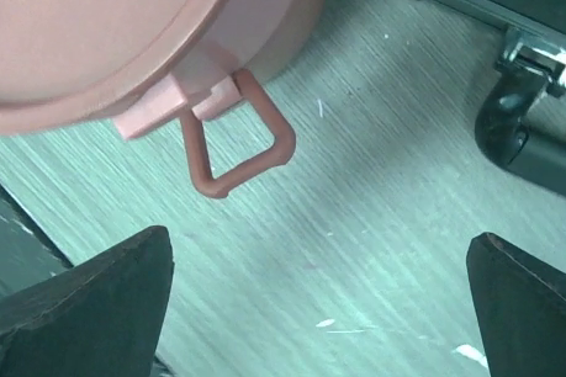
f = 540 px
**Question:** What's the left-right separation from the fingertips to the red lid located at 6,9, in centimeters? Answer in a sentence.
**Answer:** The horizontal offset in the image from the tool tip to the red lid located at 6,9 is 7.8 cm left.

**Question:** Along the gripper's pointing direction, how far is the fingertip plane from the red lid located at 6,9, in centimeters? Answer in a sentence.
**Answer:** The forward distance from the fingertips along the gripper's pointing direction to the red lid located at 6,9 is 3.6 cm.

